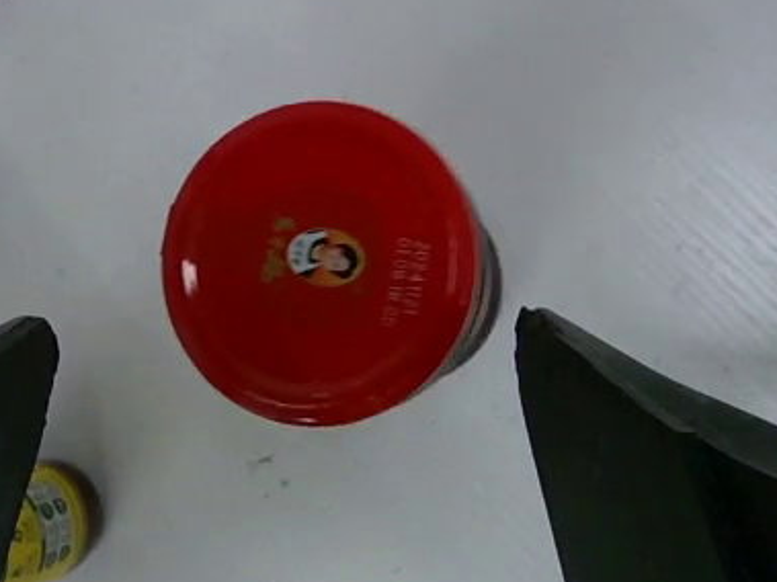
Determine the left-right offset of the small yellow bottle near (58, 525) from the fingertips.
8.4 cm left

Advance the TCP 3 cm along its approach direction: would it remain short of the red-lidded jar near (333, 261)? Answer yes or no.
no

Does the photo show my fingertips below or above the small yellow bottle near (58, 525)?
above

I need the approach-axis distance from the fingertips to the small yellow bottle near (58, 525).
2.0 cm

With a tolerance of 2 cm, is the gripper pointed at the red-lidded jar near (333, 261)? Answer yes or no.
yes

